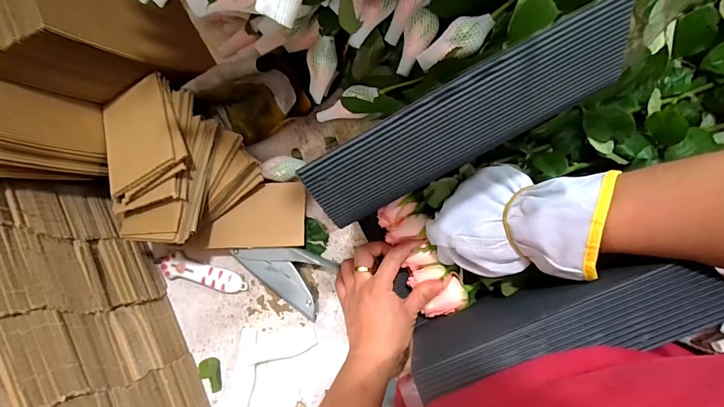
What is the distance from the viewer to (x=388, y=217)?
41.5 cm

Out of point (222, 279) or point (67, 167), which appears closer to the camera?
point (67, 167)

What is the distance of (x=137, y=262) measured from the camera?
1.535ft

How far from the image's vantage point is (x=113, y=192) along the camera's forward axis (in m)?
0.398

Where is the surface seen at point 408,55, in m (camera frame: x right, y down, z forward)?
(0.049, -0.158, 0.405)

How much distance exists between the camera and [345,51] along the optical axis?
0.434 metres

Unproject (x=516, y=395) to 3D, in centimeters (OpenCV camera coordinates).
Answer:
(7.7, 9.6, 19.1)

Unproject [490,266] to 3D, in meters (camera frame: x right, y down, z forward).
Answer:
(0.117, 0.057, 0.348)

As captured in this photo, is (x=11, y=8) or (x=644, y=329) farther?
(x=11, y=8)

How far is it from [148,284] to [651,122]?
0.588 meters

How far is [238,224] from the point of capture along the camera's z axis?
0.465 m

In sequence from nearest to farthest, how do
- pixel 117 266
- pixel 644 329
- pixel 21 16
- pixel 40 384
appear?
pixel 644 329 < pixel 40 384 < pixel 21 16 < pixel 117 266

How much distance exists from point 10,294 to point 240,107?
301 millimetres

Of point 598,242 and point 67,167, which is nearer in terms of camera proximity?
point 598,242

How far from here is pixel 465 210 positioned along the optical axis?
34.6cm

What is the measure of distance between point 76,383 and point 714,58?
0.658m

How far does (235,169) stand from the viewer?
44.7 cm

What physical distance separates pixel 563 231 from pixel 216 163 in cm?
36.8

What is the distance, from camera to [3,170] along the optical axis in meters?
0.344

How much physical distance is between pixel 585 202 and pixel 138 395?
17.78 inches

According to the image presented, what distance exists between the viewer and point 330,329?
470mm

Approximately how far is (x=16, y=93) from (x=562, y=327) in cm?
52.5

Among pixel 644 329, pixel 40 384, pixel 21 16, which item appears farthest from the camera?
pixel 21 16
